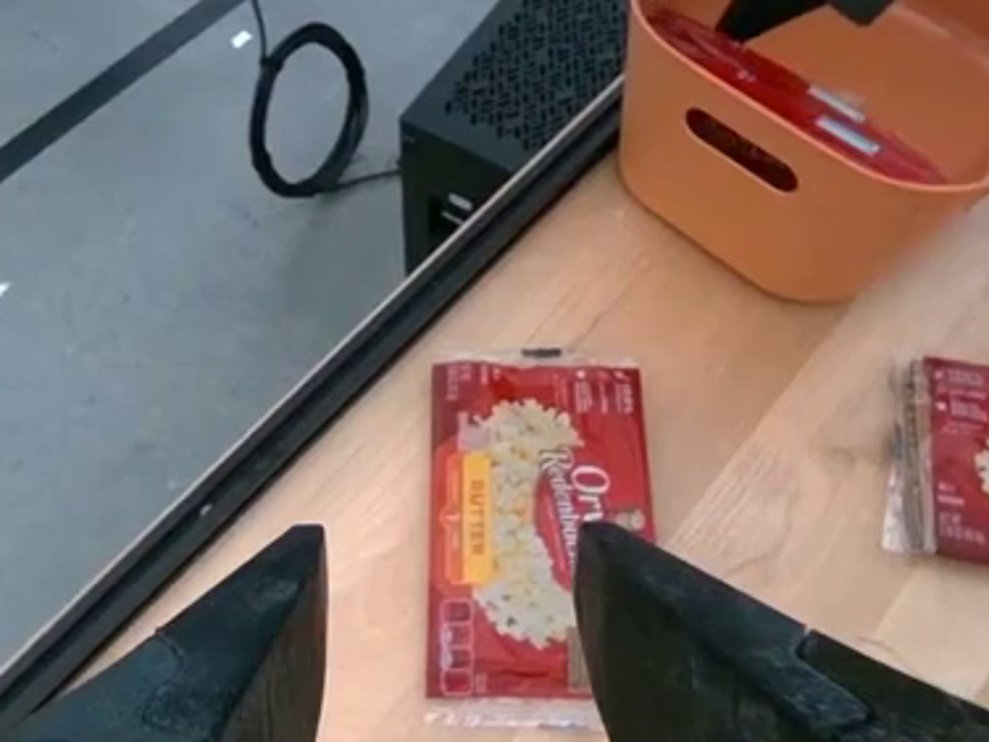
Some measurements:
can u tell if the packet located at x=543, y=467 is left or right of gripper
right
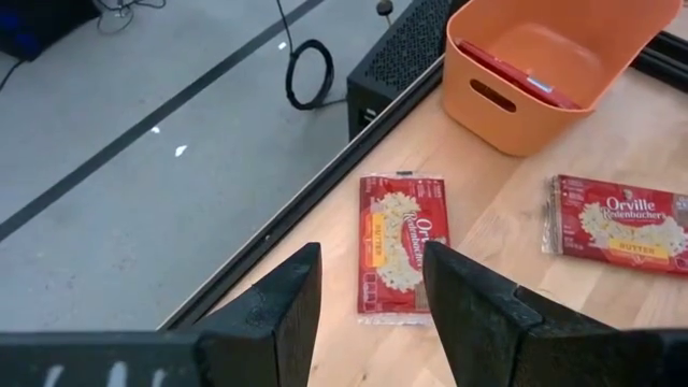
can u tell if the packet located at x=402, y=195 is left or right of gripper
right
